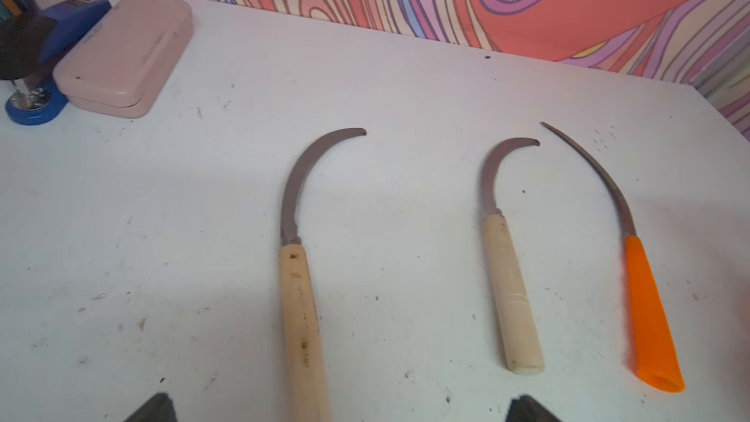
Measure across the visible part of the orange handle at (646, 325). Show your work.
Actual size ≈ 13.3 cm
Edges: (625, 244), (664, 390)
Apparent size = √((664 - 625)² + (390 - 244)²) = 151 px
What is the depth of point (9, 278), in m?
0.219
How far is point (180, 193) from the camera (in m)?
0.278
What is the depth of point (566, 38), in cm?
55.6
